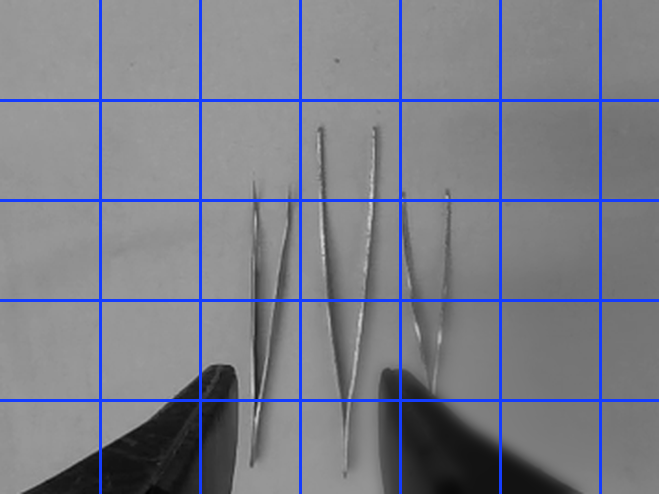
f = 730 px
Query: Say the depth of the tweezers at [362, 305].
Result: about 281 millimeters
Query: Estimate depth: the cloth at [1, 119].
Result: about 293 millimeters
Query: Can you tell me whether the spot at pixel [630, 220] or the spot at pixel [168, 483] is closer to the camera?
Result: the spot at pixel [168, 483]
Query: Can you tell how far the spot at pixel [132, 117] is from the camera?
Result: about 284 millimeters
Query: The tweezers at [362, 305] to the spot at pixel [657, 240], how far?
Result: about 109 millimeters
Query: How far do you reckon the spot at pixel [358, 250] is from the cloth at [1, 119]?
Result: about 155 millimeters
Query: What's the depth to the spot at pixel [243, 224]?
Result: about 285 millimeters
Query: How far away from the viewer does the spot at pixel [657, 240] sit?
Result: about 263 millimeters
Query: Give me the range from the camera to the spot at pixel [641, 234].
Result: about 264 millimeters
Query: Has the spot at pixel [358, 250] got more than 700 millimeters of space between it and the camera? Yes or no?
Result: no
